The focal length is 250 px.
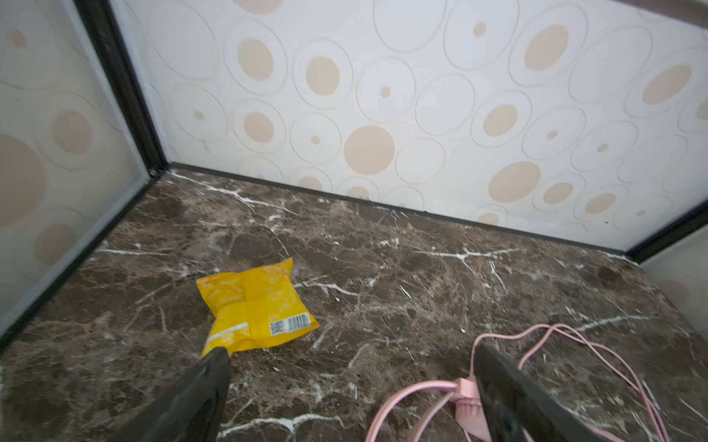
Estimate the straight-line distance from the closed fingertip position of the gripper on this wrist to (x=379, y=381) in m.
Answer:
0.276

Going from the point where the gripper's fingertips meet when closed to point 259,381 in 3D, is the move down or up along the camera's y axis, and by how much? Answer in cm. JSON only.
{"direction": "down", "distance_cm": 13.0}

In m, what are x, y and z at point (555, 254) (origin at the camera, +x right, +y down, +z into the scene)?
(0.472, 0.072, 0.571)

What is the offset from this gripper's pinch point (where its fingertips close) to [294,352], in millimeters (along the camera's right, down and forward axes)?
(-73, 111, 232)

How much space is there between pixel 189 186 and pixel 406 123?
43.2 centimetres

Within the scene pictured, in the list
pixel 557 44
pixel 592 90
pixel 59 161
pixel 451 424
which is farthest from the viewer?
pixel 592 90

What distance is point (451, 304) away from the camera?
424 millimetres

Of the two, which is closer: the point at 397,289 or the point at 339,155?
the point at 397,289

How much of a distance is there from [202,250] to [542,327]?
1.931ft

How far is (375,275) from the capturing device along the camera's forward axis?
43.1cm

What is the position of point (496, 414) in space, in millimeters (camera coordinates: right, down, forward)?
(42, 52, 71)

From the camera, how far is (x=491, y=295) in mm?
454

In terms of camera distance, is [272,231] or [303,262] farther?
[272,231]

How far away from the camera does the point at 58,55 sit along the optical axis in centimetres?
33.5

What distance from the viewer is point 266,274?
1.118 ft

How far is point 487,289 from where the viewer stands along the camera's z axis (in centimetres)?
46.2

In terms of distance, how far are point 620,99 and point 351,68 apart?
0.467 meters

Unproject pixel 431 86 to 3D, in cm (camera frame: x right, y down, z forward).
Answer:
(14.1, -21.9, 42.9)

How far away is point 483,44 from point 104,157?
65.2 centimetres

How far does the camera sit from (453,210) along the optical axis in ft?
2.000

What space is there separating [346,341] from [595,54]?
0.561 metres

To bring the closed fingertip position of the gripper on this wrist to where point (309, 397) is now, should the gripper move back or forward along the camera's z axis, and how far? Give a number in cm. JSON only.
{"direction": "forward", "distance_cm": 20.3}

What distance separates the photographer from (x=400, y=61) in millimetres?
405

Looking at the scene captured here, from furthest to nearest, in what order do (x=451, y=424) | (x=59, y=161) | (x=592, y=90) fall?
(x=592, y=90)
(x=59, y=161)
(x=451, y=424)

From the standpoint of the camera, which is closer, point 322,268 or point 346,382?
point 346,382

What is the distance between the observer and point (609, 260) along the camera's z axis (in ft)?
1.957

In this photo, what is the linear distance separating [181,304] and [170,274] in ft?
0.173
